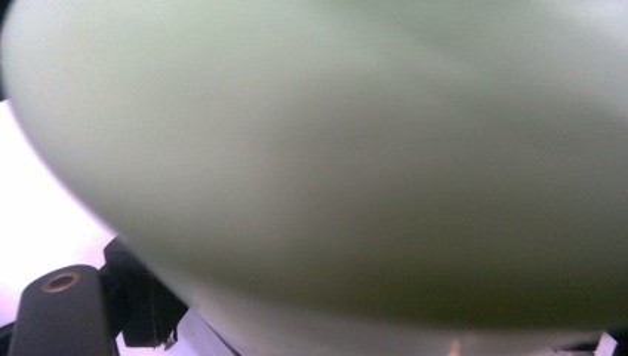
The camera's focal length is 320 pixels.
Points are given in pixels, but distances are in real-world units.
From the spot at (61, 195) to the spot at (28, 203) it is 23 mm.
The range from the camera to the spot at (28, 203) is 255 mm.
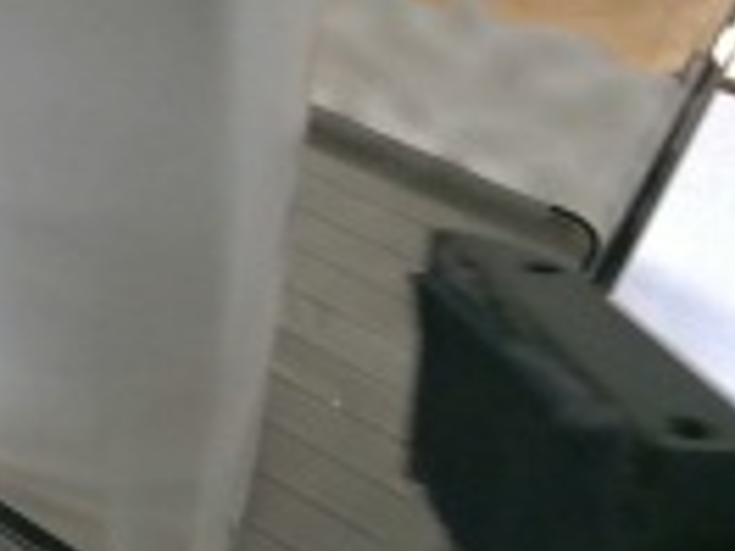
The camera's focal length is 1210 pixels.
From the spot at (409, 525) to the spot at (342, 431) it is 22 mm.
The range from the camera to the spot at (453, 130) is 276 mm.
